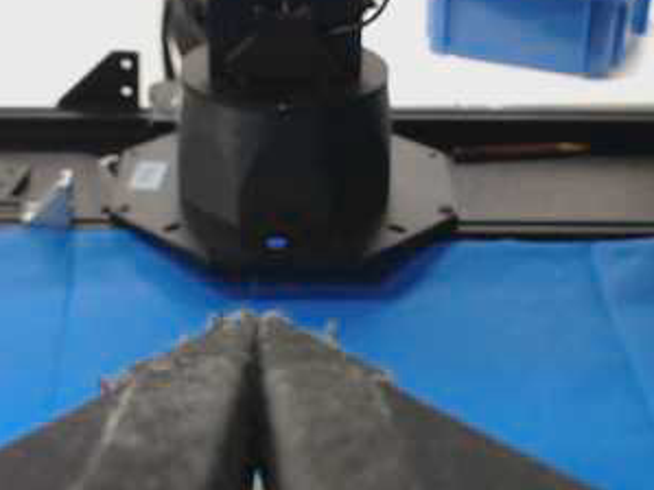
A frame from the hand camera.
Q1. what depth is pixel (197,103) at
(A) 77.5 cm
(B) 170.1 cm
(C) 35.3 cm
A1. (A)

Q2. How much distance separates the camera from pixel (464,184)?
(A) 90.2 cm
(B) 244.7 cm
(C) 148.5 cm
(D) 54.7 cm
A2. (A)

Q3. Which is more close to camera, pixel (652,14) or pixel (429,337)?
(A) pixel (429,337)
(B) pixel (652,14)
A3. (A)

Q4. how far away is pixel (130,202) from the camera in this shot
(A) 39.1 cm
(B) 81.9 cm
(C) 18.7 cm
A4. (B)

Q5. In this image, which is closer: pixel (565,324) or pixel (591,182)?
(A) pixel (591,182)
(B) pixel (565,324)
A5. (B)

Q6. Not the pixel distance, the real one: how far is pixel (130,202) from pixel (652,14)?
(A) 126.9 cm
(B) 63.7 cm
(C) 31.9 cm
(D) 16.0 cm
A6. (B)

